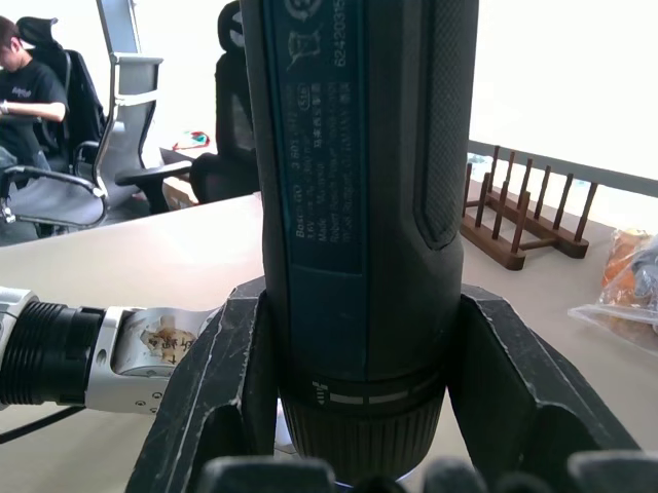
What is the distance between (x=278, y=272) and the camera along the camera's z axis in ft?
0.232

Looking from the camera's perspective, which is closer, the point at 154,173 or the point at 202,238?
the point at 202,238

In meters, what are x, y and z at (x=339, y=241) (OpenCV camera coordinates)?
(0.002, 0.000, 0.063)

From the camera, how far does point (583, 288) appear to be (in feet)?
1.530

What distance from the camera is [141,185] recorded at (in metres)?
1.264

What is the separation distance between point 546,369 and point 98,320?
249 mm

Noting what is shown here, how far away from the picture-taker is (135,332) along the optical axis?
24.8cm

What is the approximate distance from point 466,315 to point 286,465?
4.6 cm

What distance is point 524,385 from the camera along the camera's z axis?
0.193 feet

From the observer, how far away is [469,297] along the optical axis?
0.257ft

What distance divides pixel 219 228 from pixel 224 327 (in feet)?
1.861

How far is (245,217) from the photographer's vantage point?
658 mm

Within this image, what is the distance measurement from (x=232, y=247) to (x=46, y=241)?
0.263 m

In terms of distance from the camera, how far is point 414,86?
2.23 inches

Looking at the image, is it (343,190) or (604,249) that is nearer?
(343,190)

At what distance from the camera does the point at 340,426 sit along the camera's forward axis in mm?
78

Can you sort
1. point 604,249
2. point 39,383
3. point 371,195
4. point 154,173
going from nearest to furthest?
1. point 371,195
2. point 39,383
3. point 604,249
4. point 154,173

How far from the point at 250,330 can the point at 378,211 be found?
3.0 centimetres

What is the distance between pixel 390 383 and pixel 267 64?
0.187 feet

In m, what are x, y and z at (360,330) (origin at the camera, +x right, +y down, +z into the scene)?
(0.005, 0.015, 0.068)

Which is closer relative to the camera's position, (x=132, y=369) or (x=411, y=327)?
(x=411, y=327)

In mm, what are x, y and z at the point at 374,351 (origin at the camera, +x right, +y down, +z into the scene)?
(8, 19, 70)

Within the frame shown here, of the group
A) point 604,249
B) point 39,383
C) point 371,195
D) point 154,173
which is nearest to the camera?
point 371,195
